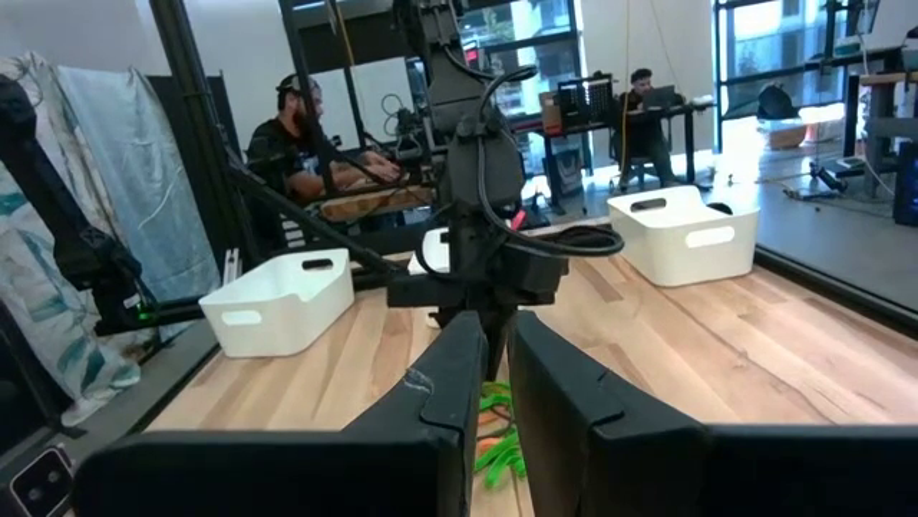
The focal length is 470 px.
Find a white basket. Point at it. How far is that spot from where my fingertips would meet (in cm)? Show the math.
Where the fingertips would meet: pixel (503, 339), depth ≈ 10.9 cm
White basket: pixel (273, 310), depth ≈ 56.8 cm
Forward = object depth - fingertip depth = 56.8 - 10.9 = 45.9 cm
Right of the fingertips ≈ -23.5 cm
Down from the fingertips ≈ 4.4 cm
Distance = √(forward² + right² + down²) = √(45.9² + (-23.5)² + 4.4²) = 51.8 cm
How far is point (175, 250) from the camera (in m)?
2.42
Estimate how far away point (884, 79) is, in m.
2.58
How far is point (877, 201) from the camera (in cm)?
286.1
